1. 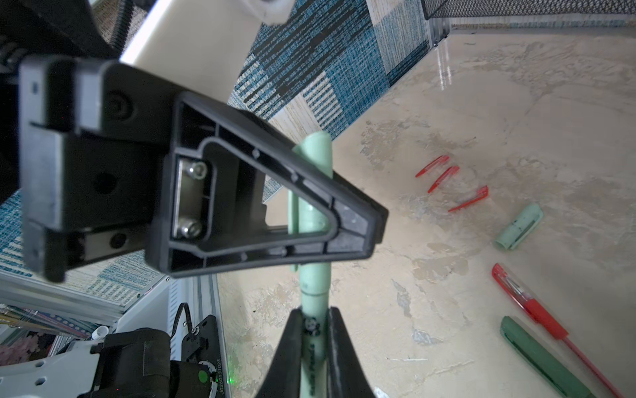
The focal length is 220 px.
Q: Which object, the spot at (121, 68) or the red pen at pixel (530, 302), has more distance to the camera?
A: red pen at pixel (530, 302)
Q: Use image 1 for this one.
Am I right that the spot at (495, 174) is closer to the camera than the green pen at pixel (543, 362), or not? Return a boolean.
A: False
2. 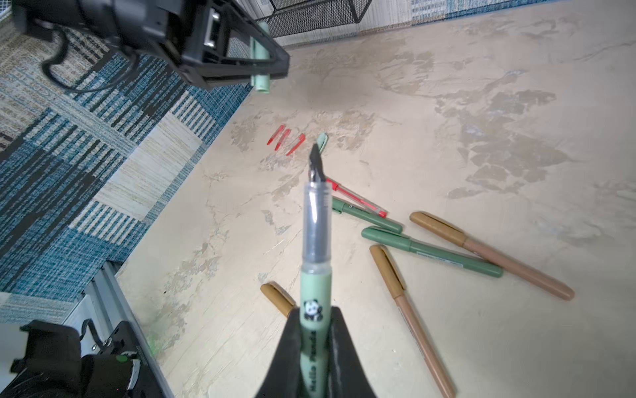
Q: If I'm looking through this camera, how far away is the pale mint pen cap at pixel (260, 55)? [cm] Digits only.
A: 21.7
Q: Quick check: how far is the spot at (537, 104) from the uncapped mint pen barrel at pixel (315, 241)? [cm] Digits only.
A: 34.8
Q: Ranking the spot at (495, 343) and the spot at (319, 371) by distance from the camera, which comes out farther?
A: spot at (495, 343)
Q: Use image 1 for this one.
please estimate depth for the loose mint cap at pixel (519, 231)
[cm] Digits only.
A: 23.4
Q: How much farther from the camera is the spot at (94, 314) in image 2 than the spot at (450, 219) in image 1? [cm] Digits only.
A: 17.3
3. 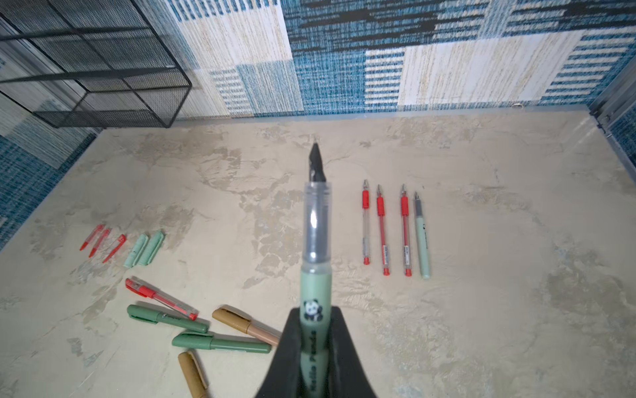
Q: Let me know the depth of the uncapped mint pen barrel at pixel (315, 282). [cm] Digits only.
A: 8.8
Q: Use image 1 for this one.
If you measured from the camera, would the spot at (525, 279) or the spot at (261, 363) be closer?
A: spot at (525, 279)
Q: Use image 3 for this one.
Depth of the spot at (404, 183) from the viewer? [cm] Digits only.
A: 37.7
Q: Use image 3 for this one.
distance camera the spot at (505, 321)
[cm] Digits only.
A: 26.1
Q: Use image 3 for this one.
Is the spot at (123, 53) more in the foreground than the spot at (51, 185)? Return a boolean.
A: True
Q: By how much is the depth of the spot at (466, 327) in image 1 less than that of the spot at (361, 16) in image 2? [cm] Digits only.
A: 18.3
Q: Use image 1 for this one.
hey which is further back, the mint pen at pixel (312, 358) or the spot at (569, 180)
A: spot at (569, 180)
